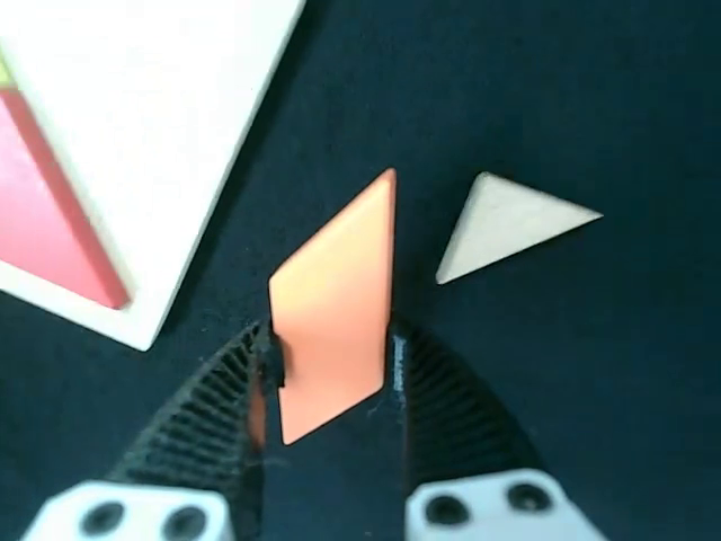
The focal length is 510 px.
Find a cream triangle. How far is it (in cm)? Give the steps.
Location: (507, 223)
Opposite edges: (487, 171), (520, 250)
Apparent size = √((520 − 487)² + (250 − 171)²) = 86 px
Real size ≈ 2.5 cm
Depth = focal length × real size / apparent size = 510 × 2.5 / 86 = 14.8 cm
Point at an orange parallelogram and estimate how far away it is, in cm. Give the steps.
Location: (335, 302)
Opposite edges: (271, 304), (389, 308)
Apparent size = √((389 − 271)² + (308 − 304)²) = 118 px
Real size ≈ 2.9 cm
Depth = focal length × real size / apparent size = 510 × 2.9 / 118 = 12.5 cm
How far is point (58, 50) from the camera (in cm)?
13.9
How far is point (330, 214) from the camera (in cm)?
15.6
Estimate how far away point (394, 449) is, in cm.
19.1
